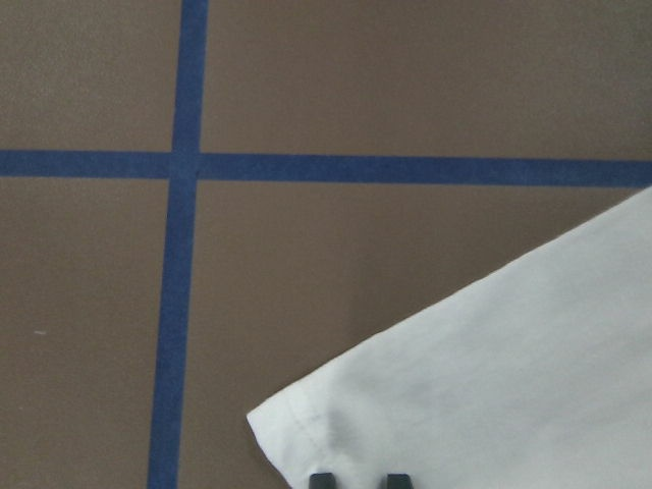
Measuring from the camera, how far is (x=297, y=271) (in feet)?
0.537

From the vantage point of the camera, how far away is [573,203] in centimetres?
16.6

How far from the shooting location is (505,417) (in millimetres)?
154

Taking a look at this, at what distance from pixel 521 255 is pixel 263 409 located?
102mm

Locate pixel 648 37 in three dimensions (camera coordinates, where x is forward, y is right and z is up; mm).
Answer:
(174, 119, 78)

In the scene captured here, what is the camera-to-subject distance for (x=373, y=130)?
0.170 meters

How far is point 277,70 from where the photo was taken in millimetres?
173

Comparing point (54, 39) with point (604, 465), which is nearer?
point (604, 465)

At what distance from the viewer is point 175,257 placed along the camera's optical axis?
165 millimetres

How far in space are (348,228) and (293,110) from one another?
4.8 centimetres

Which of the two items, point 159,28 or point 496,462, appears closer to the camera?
point 496,462

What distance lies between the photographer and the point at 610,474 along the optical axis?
15.2cm

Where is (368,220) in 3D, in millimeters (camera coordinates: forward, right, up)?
(166, 15, 9)

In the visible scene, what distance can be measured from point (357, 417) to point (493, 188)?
0.299ft

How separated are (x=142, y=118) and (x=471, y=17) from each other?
0.126 metres

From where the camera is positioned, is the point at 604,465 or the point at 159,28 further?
the point at 159,28

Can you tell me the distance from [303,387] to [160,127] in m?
0.105

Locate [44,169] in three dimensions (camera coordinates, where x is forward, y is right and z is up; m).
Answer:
(0.169, -0.101, 0.028)

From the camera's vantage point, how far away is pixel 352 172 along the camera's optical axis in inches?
6.61

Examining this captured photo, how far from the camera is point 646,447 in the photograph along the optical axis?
154 millimetres

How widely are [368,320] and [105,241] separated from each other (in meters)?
0.095
